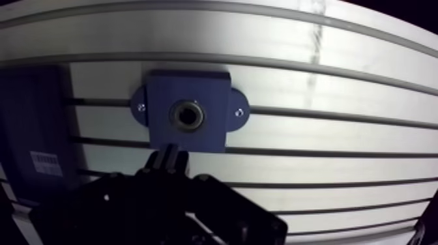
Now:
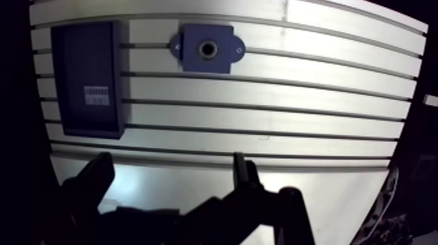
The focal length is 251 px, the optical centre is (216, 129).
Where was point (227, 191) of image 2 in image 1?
out of view
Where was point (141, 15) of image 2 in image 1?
[87, 54]
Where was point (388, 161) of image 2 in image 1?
[416, 220]
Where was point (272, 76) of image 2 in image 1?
[288, 147]
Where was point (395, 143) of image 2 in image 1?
[427, 202]
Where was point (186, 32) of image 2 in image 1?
[151, 88]
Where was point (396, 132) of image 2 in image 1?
[430, 192]
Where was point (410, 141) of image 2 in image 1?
hidden
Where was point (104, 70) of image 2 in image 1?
[48, 134]
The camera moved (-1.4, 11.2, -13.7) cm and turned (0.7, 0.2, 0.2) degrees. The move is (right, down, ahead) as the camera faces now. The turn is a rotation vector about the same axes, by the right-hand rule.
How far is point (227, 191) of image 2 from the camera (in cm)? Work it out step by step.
In image 1: out of view, so can't triangulate
Depth by eye ≈ 51.0 cm
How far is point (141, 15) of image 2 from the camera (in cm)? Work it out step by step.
In image 1: (87, 54)
Lens distortion: too large to triangulate
Depth by eye ≈ 36.7 cm
